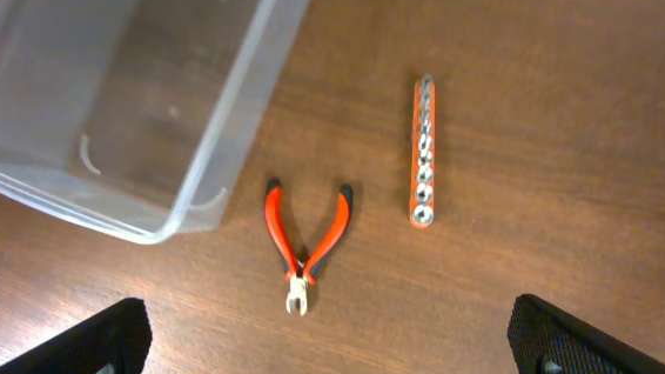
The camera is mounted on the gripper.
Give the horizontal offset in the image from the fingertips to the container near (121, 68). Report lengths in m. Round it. Left by 0.20 m.
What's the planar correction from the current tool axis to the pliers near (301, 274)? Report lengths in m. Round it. Left by 0.02 m, down by 0.13 m.
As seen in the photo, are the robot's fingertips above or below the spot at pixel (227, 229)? Below.
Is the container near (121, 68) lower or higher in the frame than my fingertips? Higher.
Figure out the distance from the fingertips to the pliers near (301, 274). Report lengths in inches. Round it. 8 in.
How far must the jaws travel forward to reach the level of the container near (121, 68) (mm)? 296 mm.
